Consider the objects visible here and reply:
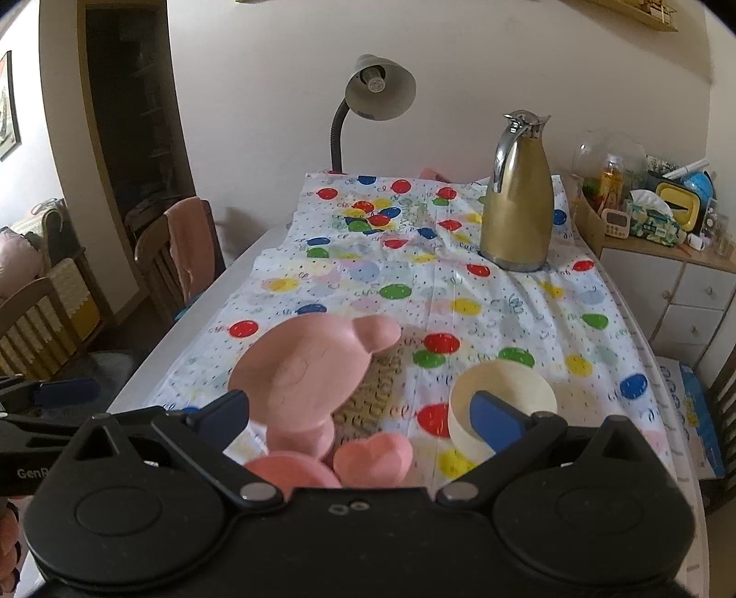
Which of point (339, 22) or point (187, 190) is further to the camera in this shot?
point (187, 190)

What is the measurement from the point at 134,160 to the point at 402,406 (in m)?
3.210

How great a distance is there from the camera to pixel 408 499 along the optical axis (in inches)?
2.19

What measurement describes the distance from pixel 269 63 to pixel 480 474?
111.6 cm

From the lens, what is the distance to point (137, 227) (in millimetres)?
2647

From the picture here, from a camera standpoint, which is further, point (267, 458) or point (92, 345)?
point (92, 345)

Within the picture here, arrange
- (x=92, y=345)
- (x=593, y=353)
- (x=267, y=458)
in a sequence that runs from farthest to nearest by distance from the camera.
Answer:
1. (x=92, y=345)
2. (x=593, y=353)
3. (x=267, y=458)

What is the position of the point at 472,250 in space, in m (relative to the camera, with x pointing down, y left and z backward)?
(-0.123, -0.218, -0.644)

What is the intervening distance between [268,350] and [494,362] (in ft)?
0.910

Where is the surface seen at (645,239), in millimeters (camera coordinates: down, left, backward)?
(-182, -705, -618)

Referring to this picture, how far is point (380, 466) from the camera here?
0.311 meters

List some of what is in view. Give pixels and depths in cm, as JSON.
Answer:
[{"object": "little cream bowl", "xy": [524, 384], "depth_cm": 32.7}, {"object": "smaller pink dish", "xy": [372, 457], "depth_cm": 31.7}]

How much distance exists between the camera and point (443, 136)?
0.855 meters

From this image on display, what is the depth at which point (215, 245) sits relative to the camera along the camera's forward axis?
3.776ft

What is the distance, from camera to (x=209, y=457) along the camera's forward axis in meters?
0.064

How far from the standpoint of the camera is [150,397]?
397 millimetres

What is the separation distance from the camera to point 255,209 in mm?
1117

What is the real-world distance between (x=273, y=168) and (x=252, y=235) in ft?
0.910
